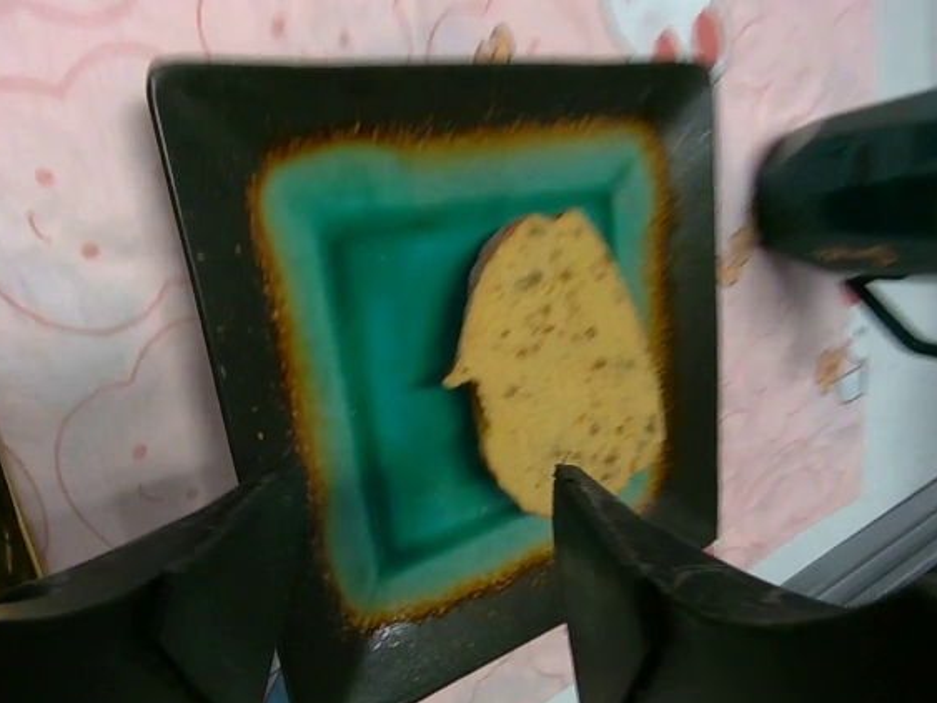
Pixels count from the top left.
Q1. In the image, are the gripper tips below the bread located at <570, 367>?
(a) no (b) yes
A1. b

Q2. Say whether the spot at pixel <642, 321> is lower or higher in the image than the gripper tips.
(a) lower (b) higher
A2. b

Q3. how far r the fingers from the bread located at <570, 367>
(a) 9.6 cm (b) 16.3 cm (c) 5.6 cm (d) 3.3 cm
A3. a

